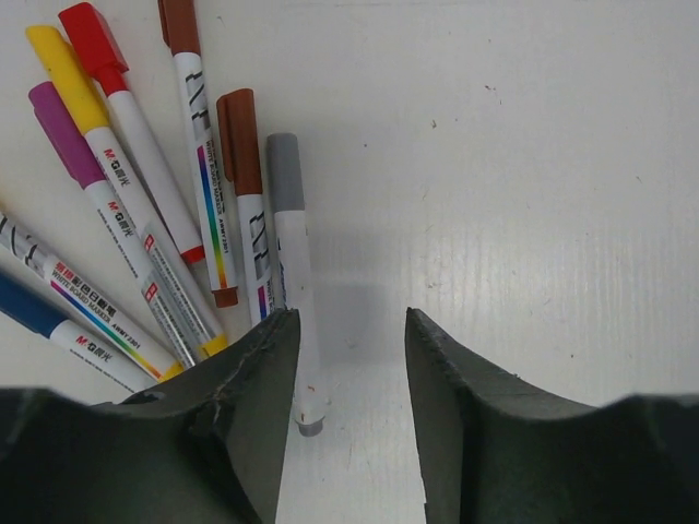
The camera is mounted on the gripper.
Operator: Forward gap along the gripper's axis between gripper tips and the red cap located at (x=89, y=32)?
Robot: about 0.087 m
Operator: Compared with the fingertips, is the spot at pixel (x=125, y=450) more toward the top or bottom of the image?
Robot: bottom
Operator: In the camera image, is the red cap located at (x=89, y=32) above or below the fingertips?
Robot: above
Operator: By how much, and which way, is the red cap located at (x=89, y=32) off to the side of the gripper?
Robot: left by 0.100 m
